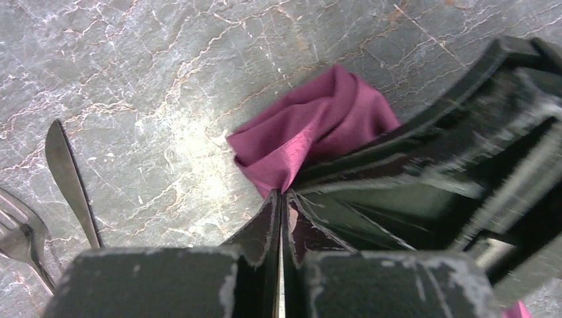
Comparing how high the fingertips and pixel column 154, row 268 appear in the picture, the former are higher.
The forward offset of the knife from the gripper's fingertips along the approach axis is 0.02 m.
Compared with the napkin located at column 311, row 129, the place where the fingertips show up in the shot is lower.
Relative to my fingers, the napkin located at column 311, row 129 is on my right.
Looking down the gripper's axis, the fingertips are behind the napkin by 0.02 m.
